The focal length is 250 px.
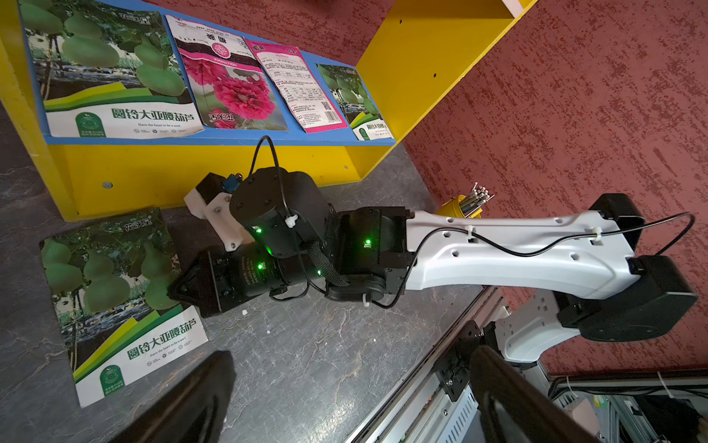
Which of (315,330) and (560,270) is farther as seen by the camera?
(315,330)

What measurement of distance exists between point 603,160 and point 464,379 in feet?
1.827

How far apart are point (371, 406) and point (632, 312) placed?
0.354m

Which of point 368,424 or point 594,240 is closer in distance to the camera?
point 594,240

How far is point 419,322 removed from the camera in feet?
1.768

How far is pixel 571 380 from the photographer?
67.5cm

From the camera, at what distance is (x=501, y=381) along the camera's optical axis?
3.01 inches

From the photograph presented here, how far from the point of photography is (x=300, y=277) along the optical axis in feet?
0.812

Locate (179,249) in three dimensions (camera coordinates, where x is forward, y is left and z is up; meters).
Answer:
(0.346, 0.239, -0.038)

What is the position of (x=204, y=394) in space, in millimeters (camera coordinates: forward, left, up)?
(78, 46, -51)

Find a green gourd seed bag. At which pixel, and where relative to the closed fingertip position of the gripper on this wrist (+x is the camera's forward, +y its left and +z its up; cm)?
[114, 292], offset (19.2, 27.4, -2.8)

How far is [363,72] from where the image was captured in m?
0.562

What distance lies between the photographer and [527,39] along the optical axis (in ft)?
2.037

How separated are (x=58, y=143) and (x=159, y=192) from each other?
0.500ft

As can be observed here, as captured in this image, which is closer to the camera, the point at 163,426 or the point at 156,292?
the point at 163,426

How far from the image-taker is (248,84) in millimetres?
350

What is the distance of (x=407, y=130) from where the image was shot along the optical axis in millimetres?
510

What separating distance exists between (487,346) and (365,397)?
385mm
